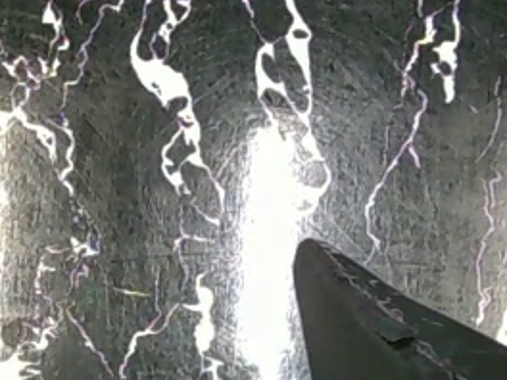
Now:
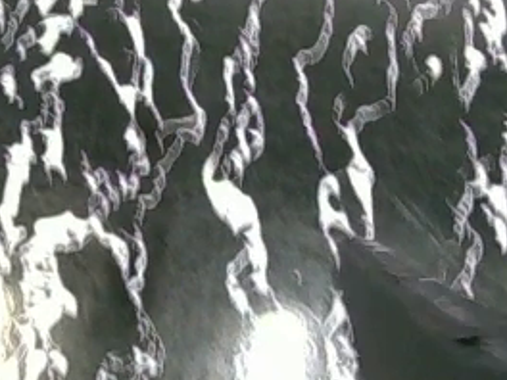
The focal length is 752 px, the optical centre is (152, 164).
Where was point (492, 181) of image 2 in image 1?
[443, 36]
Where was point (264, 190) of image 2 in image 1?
[196, 65]
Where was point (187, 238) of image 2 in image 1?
[116, 121]
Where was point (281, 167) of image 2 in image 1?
[213, 38]
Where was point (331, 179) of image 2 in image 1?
[268, 47]
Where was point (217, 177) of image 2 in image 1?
[146, 56]
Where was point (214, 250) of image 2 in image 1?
[145, 130]
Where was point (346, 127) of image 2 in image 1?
out of view
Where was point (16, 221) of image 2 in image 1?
out of view
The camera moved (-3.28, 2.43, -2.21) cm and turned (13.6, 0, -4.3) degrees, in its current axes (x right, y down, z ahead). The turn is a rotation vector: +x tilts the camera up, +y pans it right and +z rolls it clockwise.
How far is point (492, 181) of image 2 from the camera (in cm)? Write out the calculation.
Match in image 1: (443, 36)
Lens distortion: small
With the camera's turn undone = (443, 36) rotated by (-13.6, 0, 4.3) degrees = (443, 238)
Parallax in y = 238 − 181 = 57 px
Pixels from centre = 238 − 164 = 74 px
Depth = (focal length × move down − pixels from centre × move ahead) / parallax = (752 × 2.43 − 74 × (-2.21)) / 57 = (1827.36 − (-163.54)) / 57 = 1990.9 / 57 = 34.9 cm
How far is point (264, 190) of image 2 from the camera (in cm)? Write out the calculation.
Match in image 1: (196, 65)
Lens distortion: small
With the camera's turn undone = (196, 65) rotated by (-13.6, 0, 4.3) degrees = (196, 248)
Parallax in x = 196 − 264 = -68 px
Pixels from centre = 196 − 152 = 44 px
Depth = (focal length × move right − pixels from centre × move ahead) / parallax = (752 × (-3.28) − 44 × (-2.21)) / (-68) = (-2466.56 − (-97.24)) / (-68) = -2369.32 / (-68) = 34.8 cm
